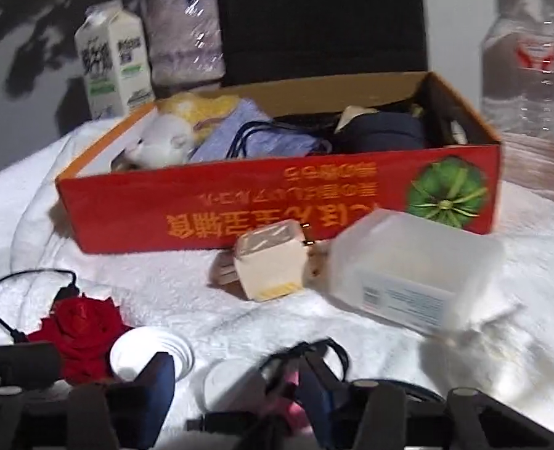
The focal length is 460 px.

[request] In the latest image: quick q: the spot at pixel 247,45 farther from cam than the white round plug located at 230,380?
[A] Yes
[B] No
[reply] [A] Yes
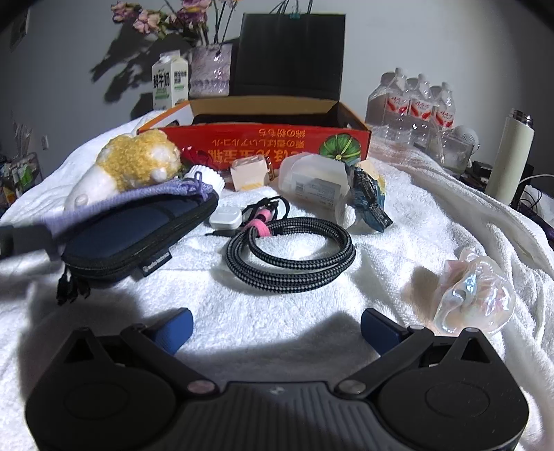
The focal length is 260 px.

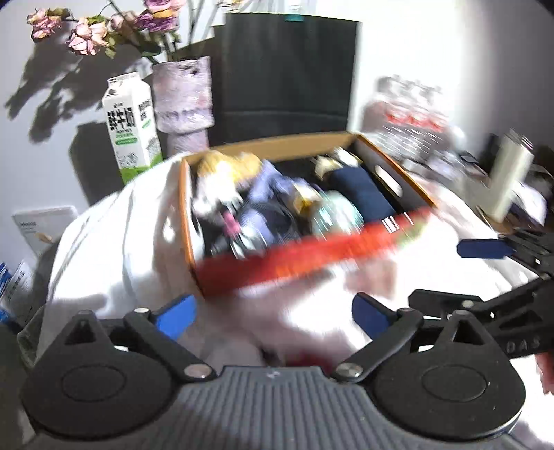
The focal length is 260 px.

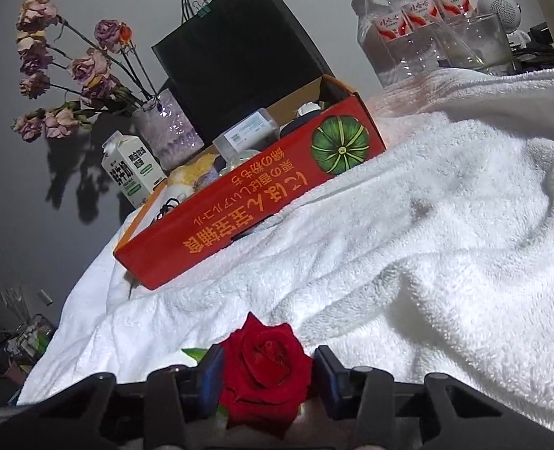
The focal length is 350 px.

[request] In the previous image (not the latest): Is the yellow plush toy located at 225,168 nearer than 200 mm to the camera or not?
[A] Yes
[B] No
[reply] [B] No
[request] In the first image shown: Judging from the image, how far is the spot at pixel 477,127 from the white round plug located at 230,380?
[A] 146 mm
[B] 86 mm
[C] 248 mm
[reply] [C] 248 mm
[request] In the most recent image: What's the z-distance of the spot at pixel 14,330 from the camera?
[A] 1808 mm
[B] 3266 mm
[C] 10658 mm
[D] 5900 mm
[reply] [A] 1808 mm
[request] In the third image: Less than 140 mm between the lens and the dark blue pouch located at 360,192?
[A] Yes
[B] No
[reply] [B] No
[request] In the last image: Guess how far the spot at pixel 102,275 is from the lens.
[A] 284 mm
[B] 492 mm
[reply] [B] 492 mm
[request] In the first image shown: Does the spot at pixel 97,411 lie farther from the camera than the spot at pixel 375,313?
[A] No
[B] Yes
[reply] [A] No
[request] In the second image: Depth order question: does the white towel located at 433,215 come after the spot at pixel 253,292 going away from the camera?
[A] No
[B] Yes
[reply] [B] Yes
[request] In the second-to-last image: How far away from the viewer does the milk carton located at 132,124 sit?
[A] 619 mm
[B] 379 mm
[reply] [B] 379 mm
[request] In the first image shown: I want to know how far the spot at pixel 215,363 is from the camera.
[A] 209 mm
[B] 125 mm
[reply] [A] 209 mm
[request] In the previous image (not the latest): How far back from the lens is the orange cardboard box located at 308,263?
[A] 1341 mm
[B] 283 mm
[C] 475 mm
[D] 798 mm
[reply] [B] 283 mm
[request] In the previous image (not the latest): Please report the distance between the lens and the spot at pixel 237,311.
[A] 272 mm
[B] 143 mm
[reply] [A] 272 mm
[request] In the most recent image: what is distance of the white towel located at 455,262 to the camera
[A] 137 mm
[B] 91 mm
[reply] [A] 137 mm
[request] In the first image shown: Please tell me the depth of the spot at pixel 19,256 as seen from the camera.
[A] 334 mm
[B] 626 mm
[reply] [A] 334 mm
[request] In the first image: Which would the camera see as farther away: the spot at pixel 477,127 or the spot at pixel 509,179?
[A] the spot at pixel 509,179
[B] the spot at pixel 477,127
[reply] [A] the spot at pixel 509,179
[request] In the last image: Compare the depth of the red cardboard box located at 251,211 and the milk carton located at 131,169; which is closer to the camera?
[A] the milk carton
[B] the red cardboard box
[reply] [B] the red cardboard box
